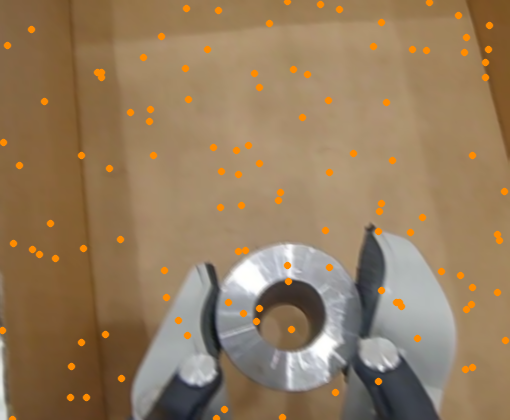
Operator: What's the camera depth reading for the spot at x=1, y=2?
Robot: Around 0.146 m
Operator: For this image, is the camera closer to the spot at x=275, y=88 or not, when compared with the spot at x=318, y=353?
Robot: No
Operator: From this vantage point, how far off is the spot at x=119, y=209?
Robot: Around 0.184 m
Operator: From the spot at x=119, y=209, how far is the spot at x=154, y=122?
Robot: Around 0.043 m
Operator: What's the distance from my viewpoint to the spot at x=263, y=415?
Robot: Around 0.159 m
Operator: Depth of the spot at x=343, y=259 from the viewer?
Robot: Around 0.177 m
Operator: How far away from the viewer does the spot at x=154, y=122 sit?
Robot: Around 0.195 m
